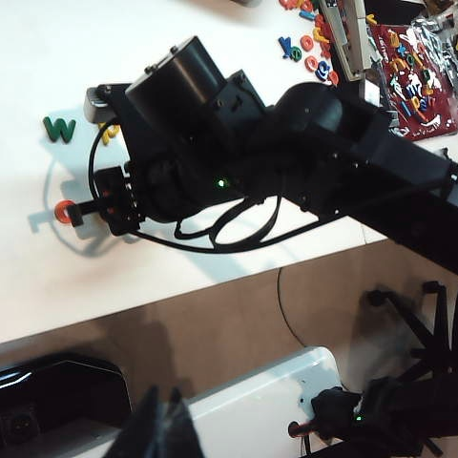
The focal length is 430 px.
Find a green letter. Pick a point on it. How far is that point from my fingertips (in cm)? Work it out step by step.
Where the fingertips would meet: pixel (163, 403), depth: about 9.5 cm
Green letter: pixel (60, 127), depth: about 45.3 cm
Ahead = object depth - fingertip depth = 45.3 - 9.5 = 35.8 cm
Right of the fingertips: about -14.2 cm
Down from the fingertips: about -14.5 cm
Total distance = sqrt(ahead^2 + right^2 + down^2) = sqrt(35.8^2 + (-14.2)^2 + (-14.5)^2) = 41.2 cm
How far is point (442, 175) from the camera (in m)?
0.241
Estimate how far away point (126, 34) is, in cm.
51.9
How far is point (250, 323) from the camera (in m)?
1.523
